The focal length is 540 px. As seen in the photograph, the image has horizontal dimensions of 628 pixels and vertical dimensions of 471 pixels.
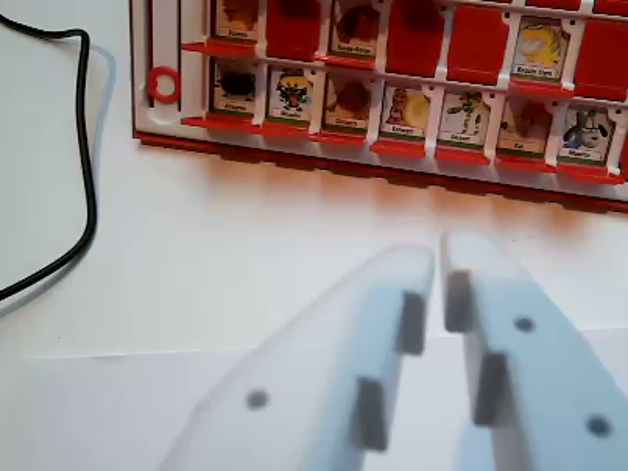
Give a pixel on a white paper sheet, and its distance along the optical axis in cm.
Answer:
(111, 431), 24.8 cm

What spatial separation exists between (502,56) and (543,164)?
58mm

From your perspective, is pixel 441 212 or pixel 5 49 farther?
pixel 5 49

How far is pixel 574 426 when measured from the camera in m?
0.06

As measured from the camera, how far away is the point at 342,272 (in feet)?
0.90

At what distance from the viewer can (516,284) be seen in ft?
0.29

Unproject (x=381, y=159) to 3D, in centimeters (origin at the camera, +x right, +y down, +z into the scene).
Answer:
(3.6, -4.1, 28.6)

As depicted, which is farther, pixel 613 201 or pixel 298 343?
pixel 613 201

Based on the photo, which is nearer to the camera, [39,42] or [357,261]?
[357,261]

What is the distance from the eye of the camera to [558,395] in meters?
0.07

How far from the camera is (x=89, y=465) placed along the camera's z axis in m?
0.24

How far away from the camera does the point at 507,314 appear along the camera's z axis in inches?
3.17

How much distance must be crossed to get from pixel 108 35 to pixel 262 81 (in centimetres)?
13.5

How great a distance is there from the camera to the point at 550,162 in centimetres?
26.4

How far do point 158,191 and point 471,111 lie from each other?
17.3 centimetres

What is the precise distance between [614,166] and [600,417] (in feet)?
0.78

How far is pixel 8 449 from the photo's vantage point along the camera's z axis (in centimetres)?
24.9

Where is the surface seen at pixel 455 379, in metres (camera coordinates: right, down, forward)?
(0.064, 0.065, 0.242)
